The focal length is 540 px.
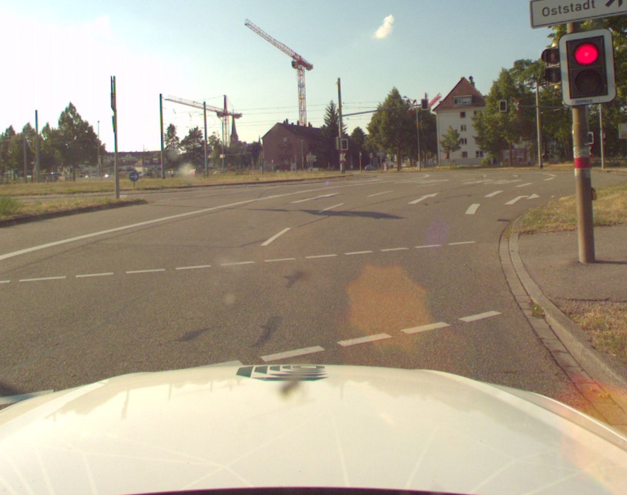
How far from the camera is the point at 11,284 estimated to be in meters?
6.91

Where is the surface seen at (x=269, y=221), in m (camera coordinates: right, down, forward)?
(-1.22, -0.71, 14.30)

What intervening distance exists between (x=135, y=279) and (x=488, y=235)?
6.99 m

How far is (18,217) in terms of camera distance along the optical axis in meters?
14.7

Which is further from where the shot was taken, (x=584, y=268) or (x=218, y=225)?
(x=218, y=225)

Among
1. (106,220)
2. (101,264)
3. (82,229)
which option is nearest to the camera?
(101,264)

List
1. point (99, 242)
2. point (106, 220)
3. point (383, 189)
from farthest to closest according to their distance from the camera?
point (383, 189) → point (106, 220) → point (99, 242)

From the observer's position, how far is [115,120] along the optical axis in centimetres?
2072

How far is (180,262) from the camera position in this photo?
844 cm

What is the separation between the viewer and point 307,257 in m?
8.78

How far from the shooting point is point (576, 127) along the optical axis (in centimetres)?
6463

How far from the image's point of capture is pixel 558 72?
62379mm

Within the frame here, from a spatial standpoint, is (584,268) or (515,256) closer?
(584,268)

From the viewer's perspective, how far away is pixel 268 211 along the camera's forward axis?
17.1 m

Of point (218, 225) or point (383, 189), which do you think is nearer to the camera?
point (218, 225)

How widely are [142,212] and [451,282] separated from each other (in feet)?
41.5

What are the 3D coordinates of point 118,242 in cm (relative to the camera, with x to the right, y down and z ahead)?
(-399, -12, 1077)

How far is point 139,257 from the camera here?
29.5 ft

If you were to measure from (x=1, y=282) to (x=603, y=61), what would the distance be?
16148mm

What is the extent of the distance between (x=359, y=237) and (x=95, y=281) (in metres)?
5.40

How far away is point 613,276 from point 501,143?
7294cm

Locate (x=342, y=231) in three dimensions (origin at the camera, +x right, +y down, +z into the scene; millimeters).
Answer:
(578, -395, 12061)

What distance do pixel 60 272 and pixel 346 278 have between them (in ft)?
13.7
